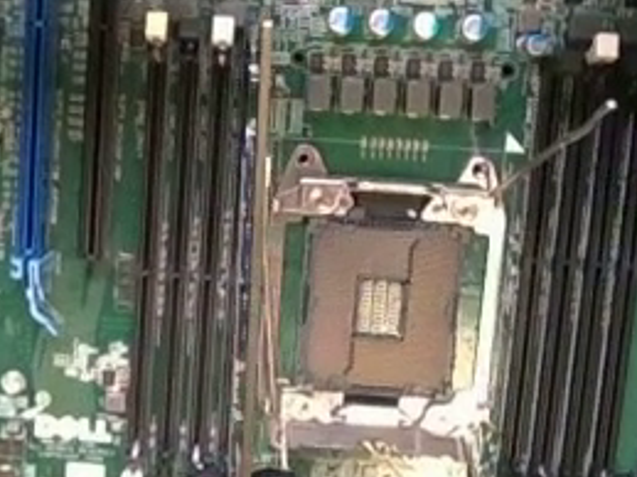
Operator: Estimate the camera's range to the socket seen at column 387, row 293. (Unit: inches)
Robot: It's 12.9 in away.
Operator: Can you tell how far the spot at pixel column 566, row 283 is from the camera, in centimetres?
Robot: About 33.0 cm.
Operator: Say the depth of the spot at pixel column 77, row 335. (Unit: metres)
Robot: Its depth is about 0.320 m.
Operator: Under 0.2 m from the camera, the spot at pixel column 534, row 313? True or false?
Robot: false
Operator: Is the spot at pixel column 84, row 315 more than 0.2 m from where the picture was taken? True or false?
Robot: true
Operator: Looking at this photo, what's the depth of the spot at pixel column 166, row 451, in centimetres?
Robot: 32.4 cm or so.
